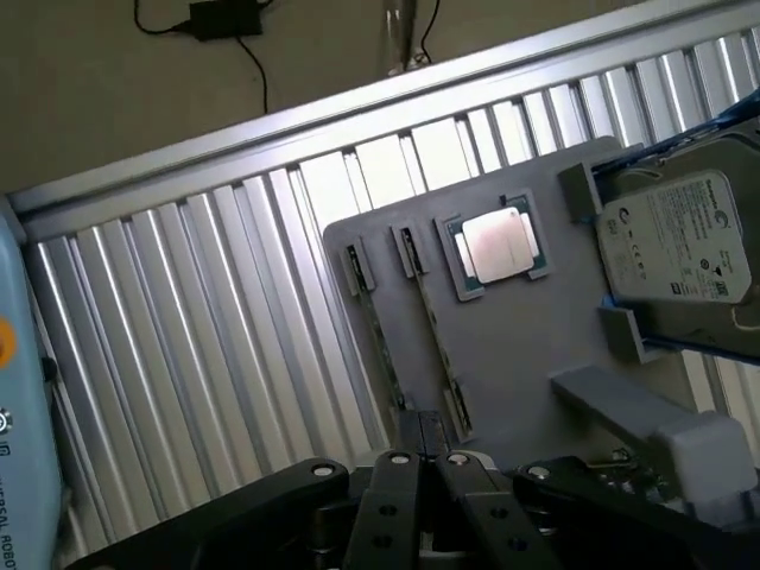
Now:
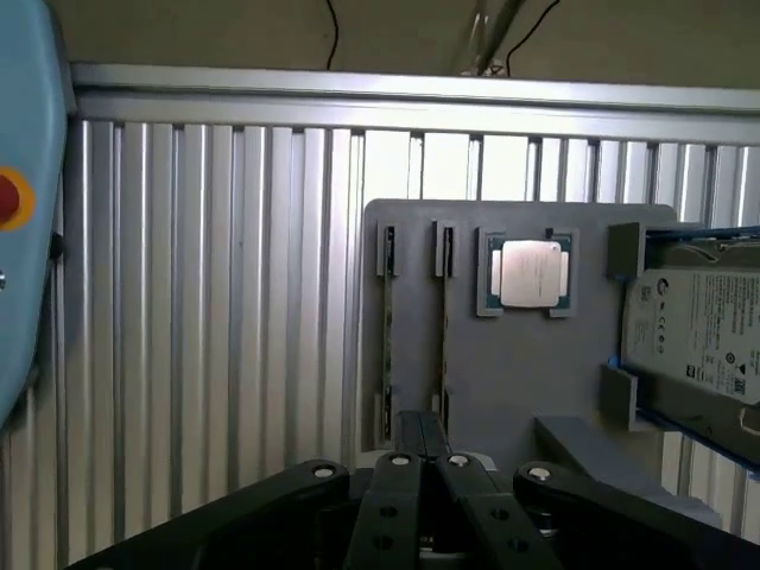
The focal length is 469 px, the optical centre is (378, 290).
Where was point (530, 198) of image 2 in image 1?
[475, 173]
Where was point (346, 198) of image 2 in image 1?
[302, 232]
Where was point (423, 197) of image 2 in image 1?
[374, 207]
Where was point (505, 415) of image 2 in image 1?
[521, 386]
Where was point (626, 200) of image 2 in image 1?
[567, 143]
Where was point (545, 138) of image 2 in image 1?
[469, 112]
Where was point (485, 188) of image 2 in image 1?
[429, 178]
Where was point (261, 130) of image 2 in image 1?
[203, 196]
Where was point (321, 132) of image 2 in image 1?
[258, 179]
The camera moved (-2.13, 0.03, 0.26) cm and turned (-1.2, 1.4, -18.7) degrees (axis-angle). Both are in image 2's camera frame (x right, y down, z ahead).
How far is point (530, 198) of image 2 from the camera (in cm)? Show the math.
Match in image 1: (475, 173)
Lens distortion: small
Corrected for the turn = (475, 173) rotated by (1.2, -1.4, 18.7) degrees = (498, 199)
Parallax in x = 498 - 530 = -32 px
Pixels from centre = 498 - 378 = 120 px
Depth = (focal length · move right - pixels from centre · move ahead) / parallax = (469 · (-2.13) - 120 · 0.26) / (-32) = (-998.97 - 31.2) / (-32) = -1030.17 / (-32) = 32.2 cm
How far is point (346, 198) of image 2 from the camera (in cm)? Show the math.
Match in image 1: (302, 232)
Lens distortion: small
Corrected for the turn = (302, 232) rotated by (1.2, -1.4, 18.7) degrees = (315, 199)
Parallax in x = 315 - 346 = -31 px
Pixels from centre = 315 - 378 = -63 px
Depth = (focal length · move right - pixels from centre · move ahead) / parallax = (469 · (-2.13) - (-63) · 0.26) / (-31) = (-998.97 - (-16.38)) / (-31) = -982.59 / (-31) = 31.7 cm
